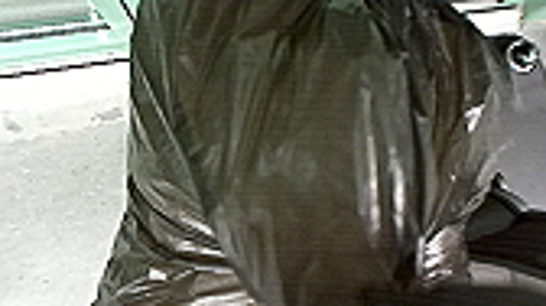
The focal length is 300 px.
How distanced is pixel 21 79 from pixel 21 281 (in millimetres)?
464

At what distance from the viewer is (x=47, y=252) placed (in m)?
0.655

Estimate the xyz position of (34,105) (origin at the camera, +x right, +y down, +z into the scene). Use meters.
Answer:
(-0.569, -0.113, 0.702)

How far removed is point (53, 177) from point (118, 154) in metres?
0.151

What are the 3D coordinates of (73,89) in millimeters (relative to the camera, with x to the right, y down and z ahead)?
(-486, -155, 716)

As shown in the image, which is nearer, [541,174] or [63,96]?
[541,174]

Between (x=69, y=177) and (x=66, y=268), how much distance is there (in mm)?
204

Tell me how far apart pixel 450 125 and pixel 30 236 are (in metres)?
0.834

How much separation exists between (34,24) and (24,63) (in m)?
0.098

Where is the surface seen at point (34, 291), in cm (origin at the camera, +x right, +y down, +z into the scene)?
(-52.3, 30.3, 64.4)

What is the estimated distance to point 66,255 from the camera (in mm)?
659

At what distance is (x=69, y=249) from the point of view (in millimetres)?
662

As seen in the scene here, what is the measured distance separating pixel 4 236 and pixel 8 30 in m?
0.451

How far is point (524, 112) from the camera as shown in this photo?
0.544m

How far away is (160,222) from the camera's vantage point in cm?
15.3

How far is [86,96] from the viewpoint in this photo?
2.352ft

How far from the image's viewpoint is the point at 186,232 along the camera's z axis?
5.78 inches

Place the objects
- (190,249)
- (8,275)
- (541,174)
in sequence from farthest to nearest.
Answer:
(8,275)
(541,174)
(190,249)

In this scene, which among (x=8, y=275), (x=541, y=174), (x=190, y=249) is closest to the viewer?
(x=190, y=249)

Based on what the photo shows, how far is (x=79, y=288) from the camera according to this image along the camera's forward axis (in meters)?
0.658

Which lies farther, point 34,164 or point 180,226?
point 34,164

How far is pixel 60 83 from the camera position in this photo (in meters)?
0.714

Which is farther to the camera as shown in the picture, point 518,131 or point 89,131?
point 89,131
